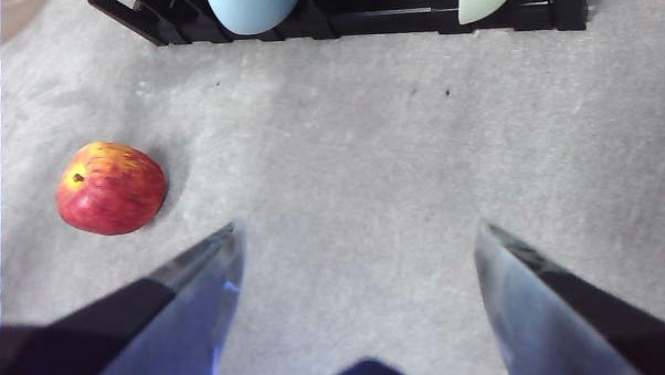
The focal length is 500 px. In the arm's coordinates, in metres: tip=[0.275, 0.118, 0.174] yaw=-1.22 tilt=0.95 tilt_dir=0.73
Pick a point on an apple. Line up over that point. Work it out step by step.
Apple: at (112, 187)
Where the gripper would land: (500, 318)
Error right in the image ~ -0.263 m
Error up in the image ~ 0.098 m
Image right, in the arm's axes = (cos(yaw), sin(yaw)) = (cos(-1.22), sin(-1.22)) = (0.344, -0.939)
Image up, in the arm's axes = (-sin(yaw), cos(yaw)) = (0.939, 0.344)
Move = error right * image right + error up * image up = -0.263 * (0.344, -0.939) + 0.098 * (0.939, 0.344) = (0.002, 0.281) m
Target = tip + move = (0.275, 0.118) + (0.002, 0.281) = (0.277, 0.399) m
Distance to move = sqrt(0.002**2 + 0.281**2) = 0.281 m
Lined up before moving (within 0.02 m)? 0.281 >= 0.02, so no
